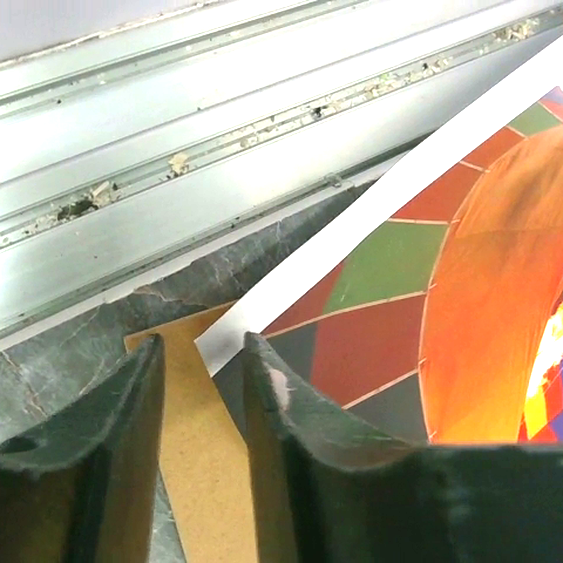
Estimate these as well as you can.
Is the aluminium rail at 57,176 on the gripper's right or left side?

left

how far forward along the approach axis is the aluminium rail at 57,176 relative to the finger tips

approximately 5.1 cm

